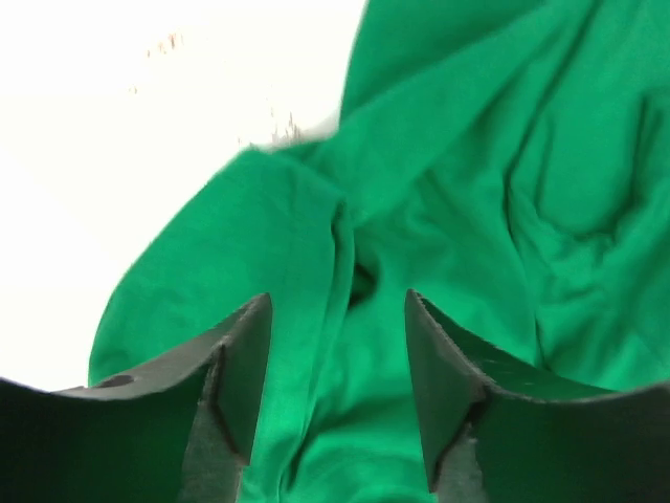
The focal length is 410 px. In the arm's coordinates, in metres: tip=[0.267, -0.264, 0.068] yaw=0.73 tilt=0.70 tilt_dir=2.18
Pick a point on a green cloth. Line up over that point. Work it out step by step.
Green cloth: pixel (492, 175)
Spot straight below the gripper: (329, 281)
Error right in the picture: about 0.073 m
Error up in the picture: about 0.046 m
Picture right, in the arm's axes = (cos(yaw), sin(yaw)) = (cos(0.73), sin(0.73)) = (0.745, 0.667)
Picture up, in the arm's axes = (-sin(yaw), cos(yaw)) = (-0.667, 0.745)
Move = error right * picture right + error up * picture up = 0.073 * (0.745, 0.667) + 0.046 * (-0.667, 0.745) = (0.024, 0.083) m
Goal = tip + move = (0.267, -0.264) + (0.024, 0.083) = (0.291, -0.181) m
Distance to move = sqrt(0.024^2 + 0.083^2) = 0.086 m
Already lined up (within 0.02 m)? 0.086 >= 0.02, so no
